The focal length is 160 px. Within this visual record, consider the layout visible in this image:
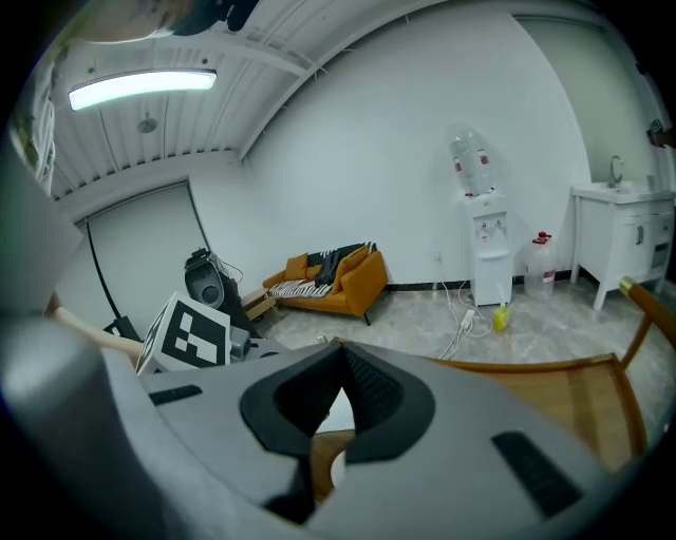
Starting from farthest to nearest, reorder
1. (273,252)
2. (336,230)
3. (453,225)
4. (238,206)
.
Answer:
(273,252), (238,206), (336,230), (453,225)

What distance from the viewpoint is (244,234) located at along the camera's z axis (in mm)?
2338

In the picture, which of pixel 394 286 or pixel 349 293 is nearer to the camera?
pixel 349 293

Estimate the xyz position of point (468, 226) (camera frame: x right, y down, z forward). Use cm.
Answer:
(89.5, -28.5, 95.7)

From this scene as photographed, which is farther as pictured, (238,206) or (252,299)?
(238,206)

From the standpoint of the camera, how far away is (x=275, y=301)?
198.4 centimetres

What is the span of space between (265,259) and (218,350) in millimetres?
2834

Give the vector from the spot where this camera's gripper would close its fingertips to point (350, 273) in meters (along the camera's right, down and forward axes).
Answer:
(0.061, 0.011, 1.187)

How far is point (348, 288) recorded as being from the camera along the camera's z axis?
126.1 cm

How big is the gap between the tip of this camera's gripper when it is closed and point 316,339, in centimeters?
153.6

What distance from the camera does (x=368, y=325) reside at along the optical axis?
55.23 inches

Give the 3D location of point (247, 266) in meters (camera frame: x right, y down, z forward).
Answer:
(-1.549, 0.008, 2.355)

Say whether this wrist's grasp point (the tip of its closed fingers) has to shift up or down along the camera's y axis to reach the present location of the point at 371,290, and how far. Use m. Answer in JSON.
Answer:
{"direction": "down", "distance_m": 0.179}

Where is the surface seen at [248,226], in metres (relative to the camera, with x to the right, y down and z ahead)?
(-1.579, -0.662, 2.392)

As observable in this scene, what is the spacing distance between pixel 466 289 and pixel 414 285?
51.9 cm

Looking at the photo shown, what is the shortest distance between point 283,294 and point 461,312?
1.93m

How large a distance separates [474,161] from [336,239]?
156.4 cm

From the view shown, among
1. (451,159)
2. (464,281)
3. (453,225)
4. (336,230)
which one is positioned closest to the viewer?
(451,159)

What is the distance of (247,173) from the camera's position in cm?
235.2

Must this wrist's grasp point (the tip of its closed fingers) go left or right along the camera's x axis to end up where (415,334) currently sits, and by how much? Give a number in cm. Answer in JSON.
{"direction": "right", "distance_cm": 55.2}

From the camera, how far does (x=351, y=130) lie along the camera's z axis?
4.221ft

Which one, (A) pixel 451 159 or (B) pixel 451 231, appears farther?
(B) pixel 451 231

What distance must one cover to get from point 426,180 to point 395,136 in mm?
475

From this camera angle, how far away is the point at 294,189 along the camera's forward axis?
1981mm

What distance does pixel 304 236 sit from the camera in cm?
222.9

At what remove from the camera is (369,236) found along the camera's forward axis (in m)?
1.69

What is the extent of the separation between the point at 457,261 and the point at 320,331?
148.1cm
